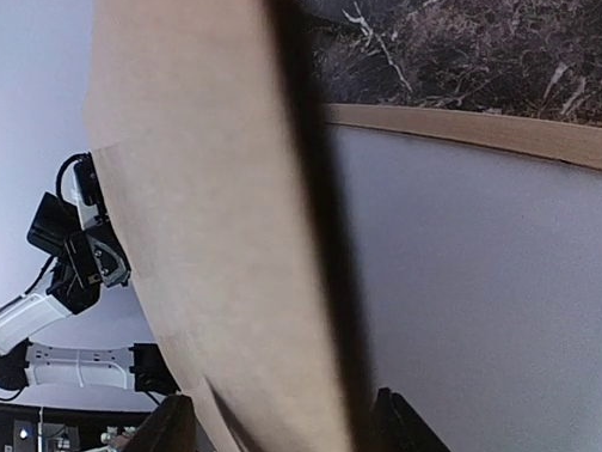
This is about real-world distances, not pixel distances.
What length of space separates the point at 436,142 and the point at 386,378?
180 mm

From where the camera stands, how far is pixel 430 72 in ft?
0.92

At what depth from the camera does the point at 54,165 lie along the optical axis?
0.74m

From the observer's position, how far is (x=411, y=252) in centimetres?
29.0

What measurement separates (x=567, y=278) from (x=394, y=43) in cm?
24.1

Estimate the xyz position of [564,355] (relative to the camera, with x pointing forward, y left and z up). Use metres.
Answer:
(0.172, -0.134, -0.067)

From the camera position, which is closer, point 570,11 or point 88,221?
point 570,11

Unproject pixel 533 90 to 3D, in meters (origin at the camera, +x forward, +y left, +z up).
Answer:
(0.201, -0.135, 0.076)

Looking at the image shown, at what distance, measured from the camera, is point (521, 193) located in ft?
0.68

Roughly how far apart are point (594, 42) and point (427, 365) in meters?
0.22

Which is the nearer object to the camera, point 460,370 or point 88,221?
point 460,370

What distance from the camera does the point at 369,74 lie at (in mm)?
355

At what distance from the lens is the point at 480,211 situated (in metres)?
0.23

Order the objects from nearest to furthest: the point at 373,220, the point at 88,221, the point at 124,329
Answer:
1. the point at 373,220
2. the point at 88,221
3. the point at 124,329

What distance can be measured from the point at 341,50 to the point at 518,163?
0.849ft

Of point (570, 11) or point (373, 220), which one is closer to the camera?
point (570, 11)

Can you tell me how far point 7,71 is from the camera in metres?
0.66

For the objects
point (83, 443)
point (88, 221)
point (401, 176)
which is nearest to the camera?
point (401, 176)

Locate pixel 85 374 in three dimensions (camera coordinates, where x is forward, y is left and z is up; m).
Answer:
(0.592, 0.359, -0.255)

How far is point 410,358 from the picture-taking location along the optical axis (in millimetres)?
278

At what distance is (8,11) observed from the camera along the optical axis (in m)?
0.63

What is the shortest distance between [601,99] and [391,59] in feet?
0.65

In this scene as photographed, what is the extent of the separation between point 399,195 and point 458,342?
0.396ft
